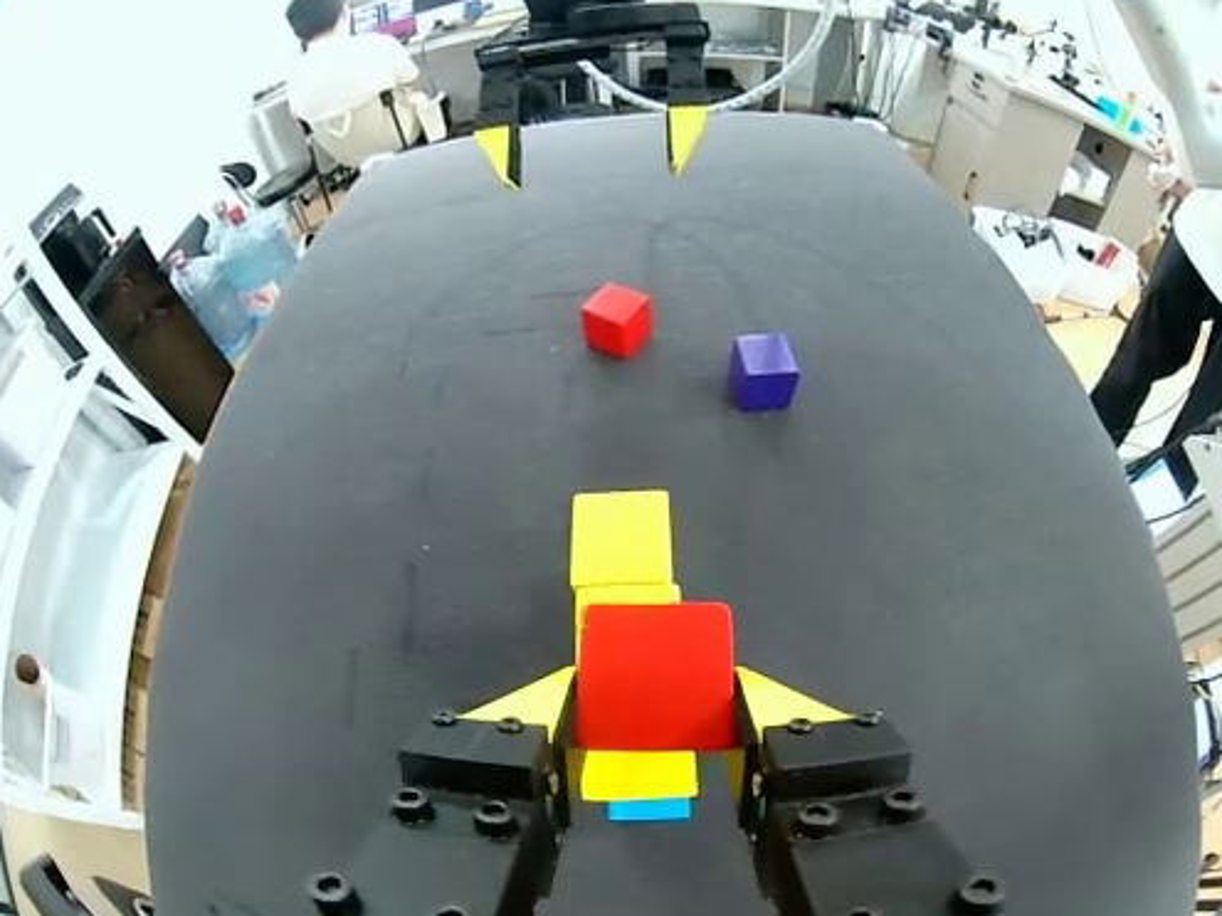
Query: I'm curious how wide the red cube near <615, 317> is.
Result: 4.2 centimetres.
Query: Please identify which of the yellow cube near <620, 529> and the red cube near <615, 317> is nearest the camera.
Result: The yellow cube.
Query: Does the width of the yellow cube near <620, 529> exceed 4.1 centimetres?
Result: No.
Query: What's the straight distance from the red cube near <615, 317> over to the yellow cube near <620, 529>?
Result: 17.4 centimetres.
